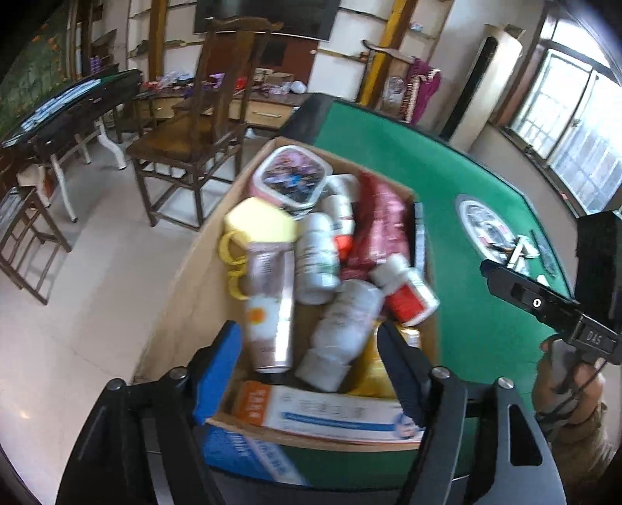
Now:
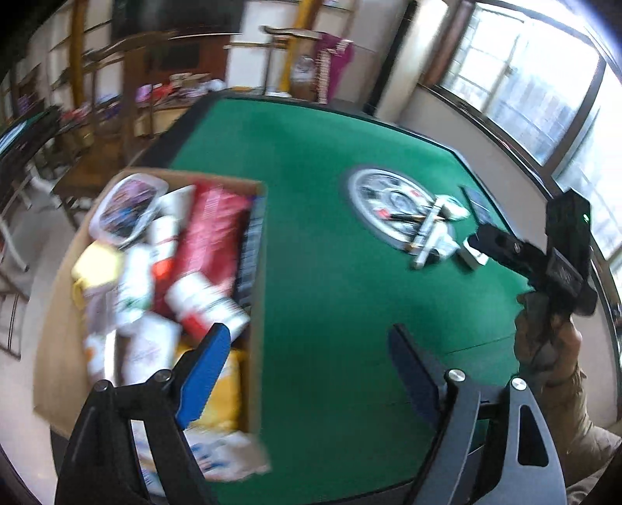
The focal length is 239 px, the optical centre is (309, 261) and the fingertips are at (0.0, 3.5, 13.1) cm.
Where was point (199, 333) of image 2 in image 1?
[413, 307]
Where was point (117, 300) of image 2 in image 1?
[306, 261]
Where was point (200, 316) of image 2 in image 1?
[410, 291]
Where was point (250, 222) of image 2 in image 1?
[415, 222]
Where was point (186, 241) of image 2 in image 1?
[366, 224]
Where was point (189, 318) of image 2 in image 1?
[399, 292]
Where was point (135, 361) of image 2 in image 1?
[348, 325]
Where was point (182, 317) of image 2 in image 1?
[392, 290]
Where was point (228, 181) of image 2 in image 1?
[388, 181]
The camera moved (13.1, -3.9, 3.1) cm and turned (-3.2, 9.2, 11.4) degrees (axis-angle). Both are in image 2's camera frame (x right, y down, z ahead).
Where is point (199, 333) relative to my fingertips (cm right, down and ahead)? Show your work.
Same point in image 1: (413, 307)
Lens distortion: too large to triangulate
Depth by eye ≈ 15.6 cm
Right of the camera ≈ -8.1 cm
Down from the camera ≈ 5.2 cm
Offset = (right, down, depth) - fingertips = (-8.1, 5.2, 15.6) - (0.0, 3.5, 13.1) = (-8.1, 1.7, 2.5) cm
Between the fingers? no
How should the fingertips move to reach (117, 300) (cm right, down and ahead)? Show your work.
Same point in image 1: (306, 261)
Lens distortion: too large to triangulate
Depth by eye ≈ 15.2 cm
Right of the camera ≈ -16.3 cm
Down from the camera ≈ 3.2 cm
Offset = (right, down, depth) - fingertips = (-16.3, 3.2, 15.2) - (0.0, 3.5, 13.1) = (-16.3, -0.3, 2.1) cm
Between the fingers? no
